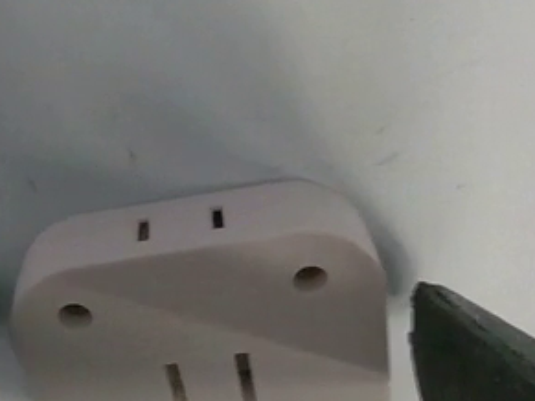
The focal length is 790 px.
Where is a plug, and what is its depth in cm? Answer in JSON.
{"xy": [199, 302], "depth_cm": 13.4}
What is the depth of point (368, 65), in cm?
12.8
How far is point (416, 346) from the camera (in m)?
0.149
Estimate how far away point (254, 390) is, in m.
0.146
